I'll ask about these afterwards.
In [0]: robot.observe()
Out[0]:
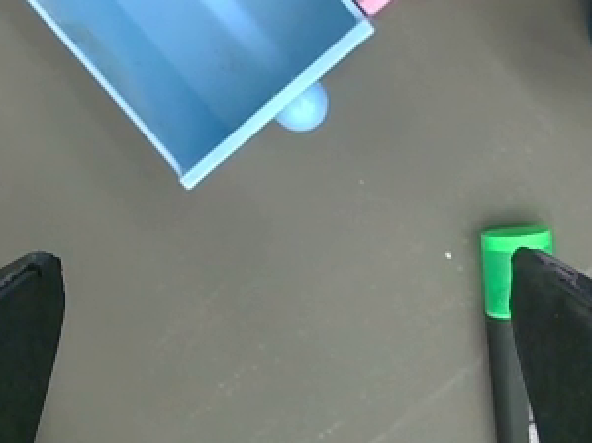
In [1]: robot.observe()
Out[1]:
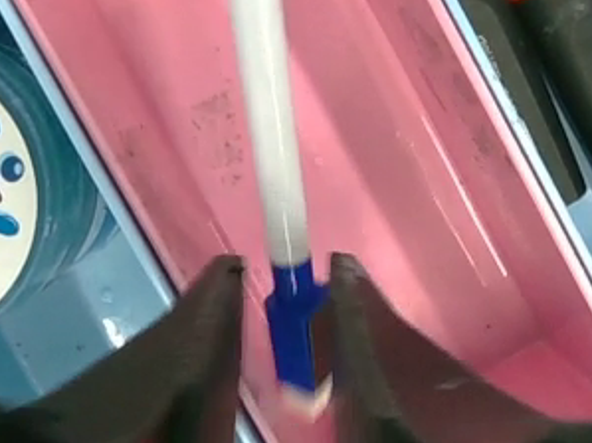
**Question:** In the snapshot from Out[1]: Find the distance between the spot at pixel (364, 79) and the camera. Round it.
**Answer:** around 22 centimetres

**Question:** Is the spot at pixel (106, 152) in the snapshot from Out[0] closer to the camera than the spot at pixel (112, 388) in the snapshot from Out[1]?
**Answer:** no

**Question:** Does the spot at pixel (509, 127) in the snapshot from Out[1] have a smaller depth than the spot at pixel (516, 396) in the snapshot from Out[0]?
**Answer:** yes

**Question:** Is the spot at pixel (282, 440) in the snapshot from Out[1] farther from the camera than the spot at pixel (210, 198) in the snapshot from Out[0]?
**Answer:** no

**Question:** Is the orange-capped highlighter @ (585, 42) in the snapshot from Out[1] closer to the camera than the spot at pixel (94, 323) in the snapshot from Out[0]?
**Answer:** yes

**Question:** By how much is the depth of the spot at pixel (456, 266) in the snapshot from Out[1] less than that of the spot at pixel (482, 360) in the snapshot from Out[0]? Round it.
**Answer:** 9 centimetres

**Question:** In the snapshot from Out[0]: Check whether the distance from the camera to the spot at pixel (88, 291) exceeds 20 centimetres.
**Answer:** yes

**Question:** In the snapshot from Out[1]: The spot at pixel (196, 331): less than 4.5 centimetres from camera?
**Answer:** no

